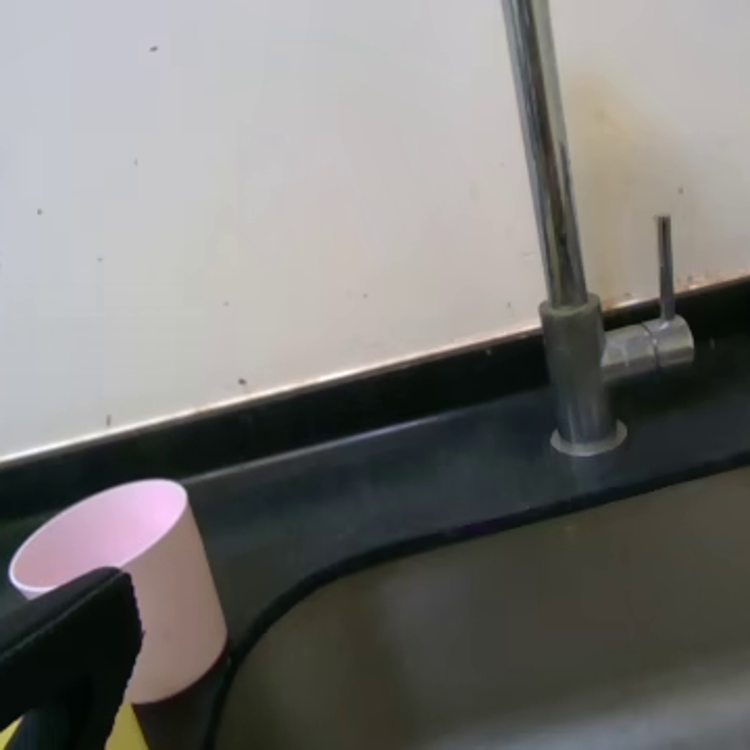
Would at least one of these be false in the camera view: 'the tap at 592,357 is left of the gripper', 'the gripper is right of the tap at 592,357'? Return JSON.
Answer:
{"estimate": "yes"}
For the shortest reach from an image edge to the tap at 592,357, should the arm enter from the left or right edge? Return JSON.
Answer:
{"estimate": "right"}
